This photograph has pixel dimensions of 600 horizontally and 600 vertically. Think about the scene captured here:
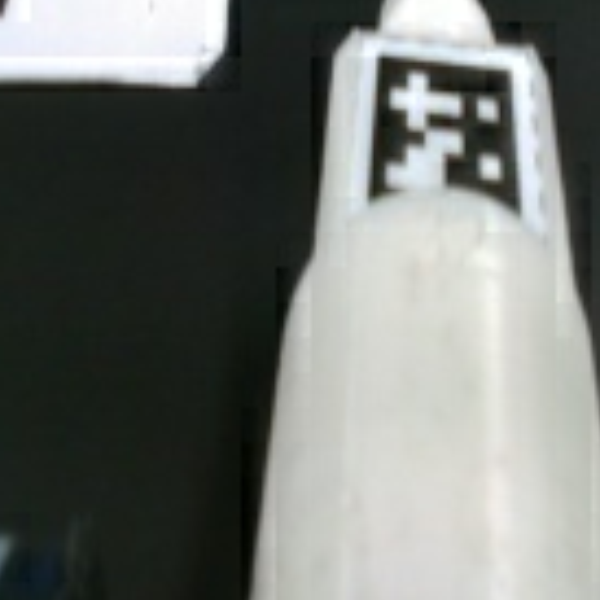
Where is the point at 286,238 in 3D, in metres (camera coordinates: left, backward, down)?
(0.003, -0.132, -0.007)

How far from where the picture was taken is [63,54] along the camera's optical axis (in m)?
0.150

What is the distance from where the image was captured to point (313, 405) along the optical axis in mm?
76

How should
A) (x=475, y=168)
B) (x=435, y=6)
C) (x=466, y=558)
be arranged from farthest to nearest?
(x=435, y=6), (x=475, y=168), (x=466, y=558)

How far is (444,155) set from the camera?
0.089 meters

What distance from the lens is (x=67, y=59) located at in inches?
5.90

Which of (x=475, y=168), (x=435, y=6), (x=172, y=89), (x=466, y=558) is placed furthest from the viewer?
(x=172, y=89)

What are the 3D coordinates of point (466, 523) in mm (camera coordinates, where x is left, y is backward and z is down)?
(-15, -63, 12)

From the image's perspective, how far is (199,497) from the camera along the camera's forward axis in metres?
0.116

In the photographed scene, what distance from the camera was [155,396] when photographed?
12.3 cm

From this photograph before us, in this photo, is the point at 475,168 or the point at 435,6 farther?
the point at 435,6

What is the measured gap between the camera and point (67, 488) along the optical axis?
0.118 m

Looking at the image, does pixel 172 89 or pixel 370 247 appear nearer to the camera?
pixel 370 247

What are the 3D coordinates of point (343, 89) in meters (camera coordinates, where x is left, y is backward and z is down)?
(-0.006, -0.098, -0.017)

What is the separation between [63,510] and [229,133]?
0.051 m

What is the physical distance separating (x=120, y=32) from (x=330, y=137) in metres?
0.073

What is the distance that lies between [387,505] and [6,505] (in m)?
0.076

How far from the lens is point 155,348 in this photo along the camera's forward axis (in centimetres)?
12.6

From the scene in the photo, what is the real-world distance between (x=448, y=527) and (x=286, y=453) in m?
0.020

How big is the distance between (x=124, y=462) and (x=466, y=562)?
0.072 metres

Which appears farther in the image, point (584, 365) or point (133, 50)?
point (133, 50)

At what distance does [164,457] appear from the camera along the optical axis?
11.8 centimetres
